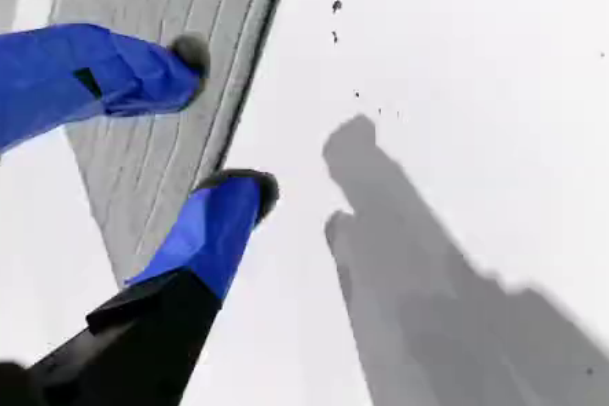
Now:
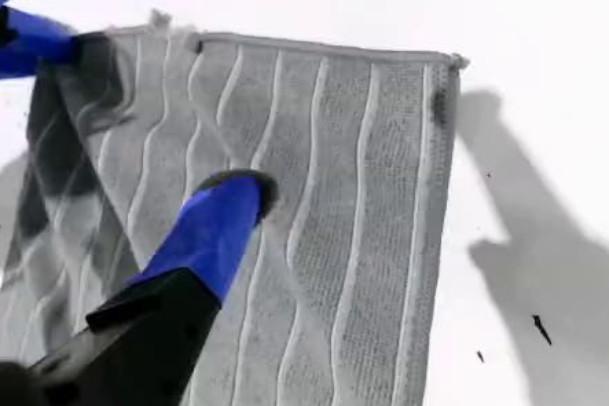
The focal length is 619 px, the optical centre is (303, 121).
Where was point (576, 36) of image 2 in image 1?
out of view
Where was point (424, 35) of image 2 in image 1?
out of view
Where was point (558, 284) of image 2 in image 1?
out of view
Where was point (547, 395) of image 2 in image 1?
out of view
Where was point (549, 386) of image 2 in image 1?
out of view
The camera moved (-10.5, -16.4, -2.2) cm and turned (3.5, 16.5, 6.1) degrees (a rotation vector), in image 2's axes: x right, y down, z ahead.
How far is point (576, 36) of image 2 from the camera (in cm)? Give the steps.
Same point in image 1: out of view, so can't triangulate
Estimated depth ≈ 17.9 cm
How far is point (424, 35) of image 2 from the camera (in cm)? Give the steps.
Same point in image 1: out of view, so can't triangulate
Estimated depth ≈ 20.9 cm
